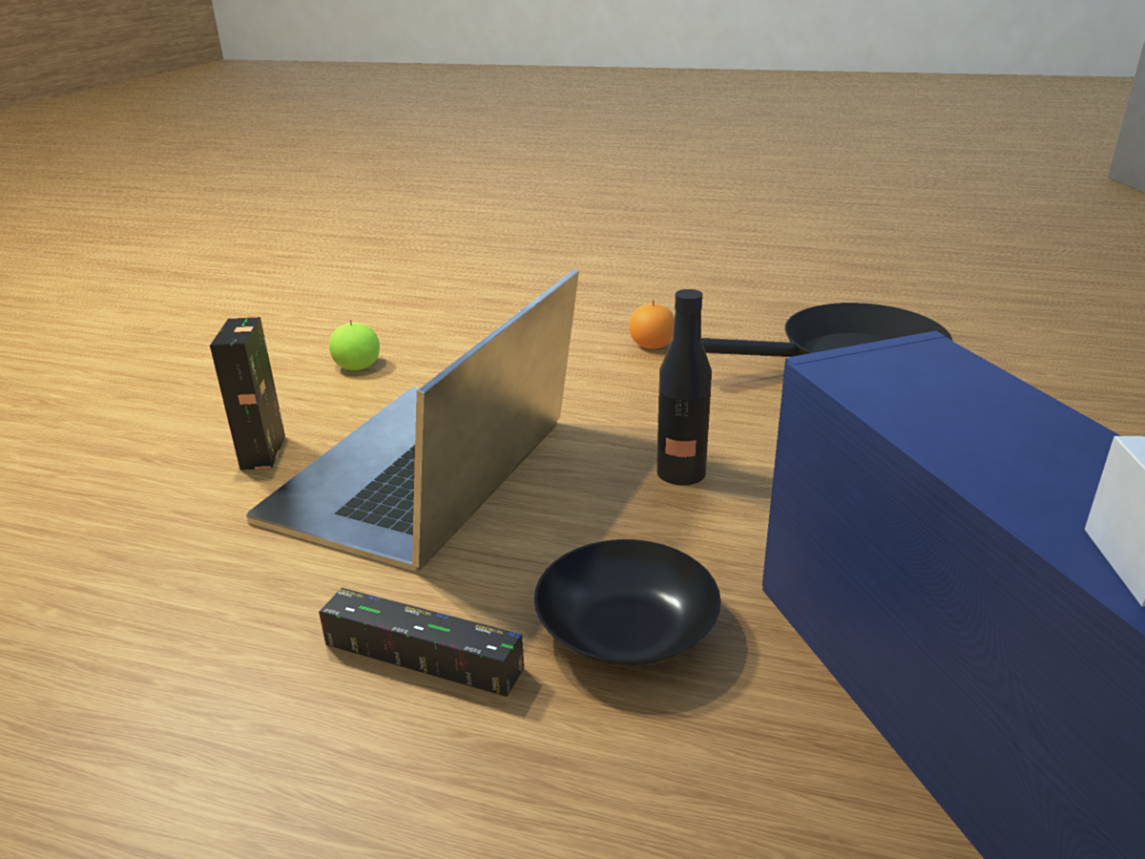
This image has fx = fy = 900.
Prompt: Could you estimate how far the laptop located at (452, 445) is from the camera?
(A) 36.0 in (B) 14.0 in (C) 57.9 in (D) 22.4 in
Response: A

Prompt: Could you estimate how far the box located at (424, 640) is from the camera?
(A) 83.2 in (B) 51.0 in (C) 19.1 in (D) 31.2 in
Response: D

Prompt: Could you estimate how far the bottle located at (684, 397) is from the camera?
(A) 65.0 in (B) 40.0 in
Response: B

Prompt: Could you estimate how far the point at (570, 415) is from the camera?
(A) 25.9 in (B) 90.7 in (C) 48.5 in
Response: C

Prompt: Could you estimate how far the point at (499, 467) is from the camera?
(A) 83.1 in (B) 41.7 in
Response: B

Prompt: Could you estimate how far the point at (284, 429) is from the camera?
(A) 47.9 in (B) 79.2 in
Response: A

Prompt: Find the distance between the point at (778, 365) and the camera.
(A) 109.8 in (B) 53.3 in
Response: B

